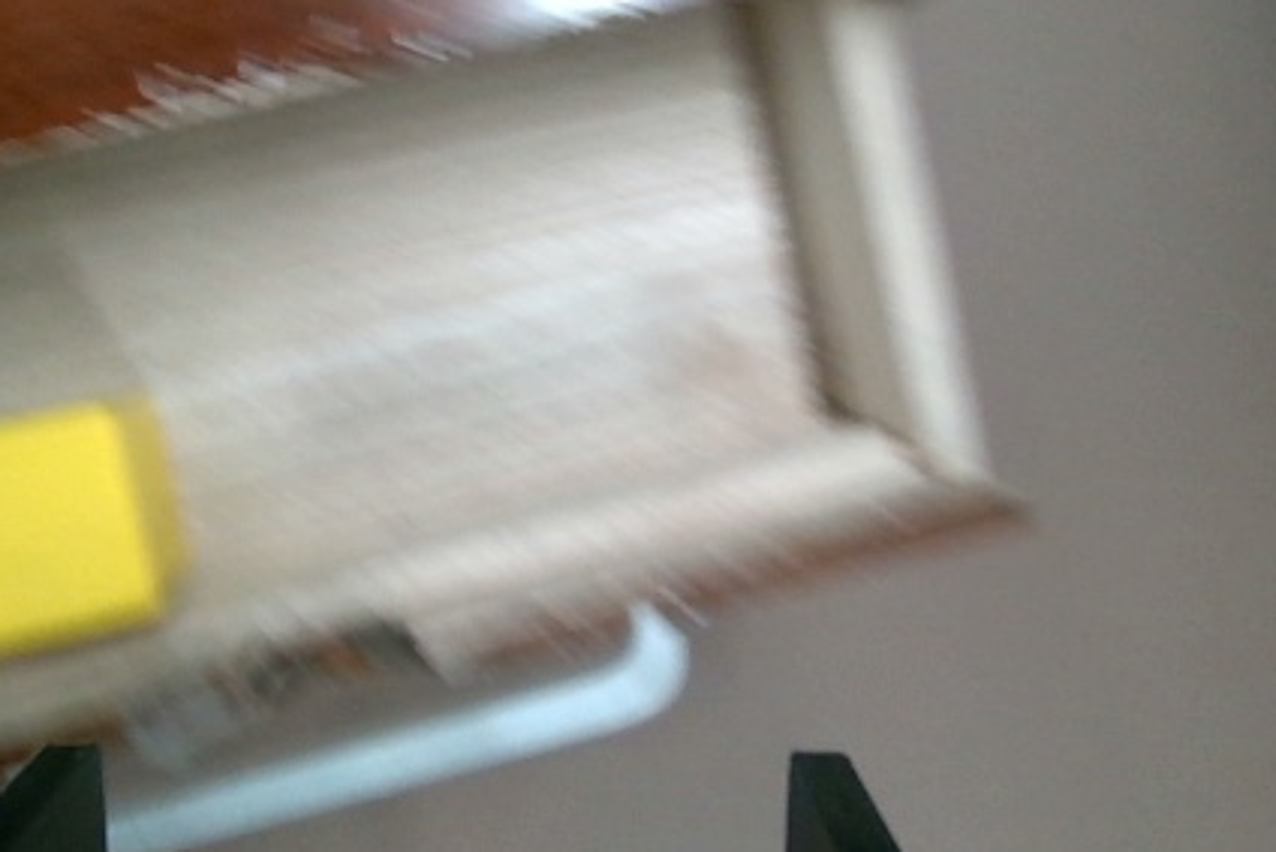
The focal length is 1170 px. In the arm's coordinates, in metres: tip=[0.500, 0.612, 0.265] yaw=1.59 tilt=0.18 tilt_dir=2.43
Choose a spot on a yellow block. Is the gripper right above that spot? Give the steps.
Yellow block: at (40, 516)
Spot straight below the gripper: (430, 632)
Gap right in the picture ≈ -0.087 m
Gap up in the picture ≈ 0.027 m
Picture right, in the arm's axes = (cos(yaw), sin(yaw)) = (cos(1.59), sin(1.59)) = (-0.019, 1.000)
Picture up, in the arm's axes = (-sin(yaw), cos(yaw)) = (-1.000, -0.019)
Move = gap right × picture right + gap up × picture up = -0.087 × (-0.019, 1.000) + 0.027 × (-1.000, -0.019) = (-0.025, -0.088) m
Goal = tip + move = (0.500, 0.612) + (-0.025, -0.088) = (0.475, 0.524) m
Length of the move = √((-0.025)² + (-0.088)²) = 0.091 m
Lined up (within 0.02 m)? 0.091 ≥ 0.02, so no
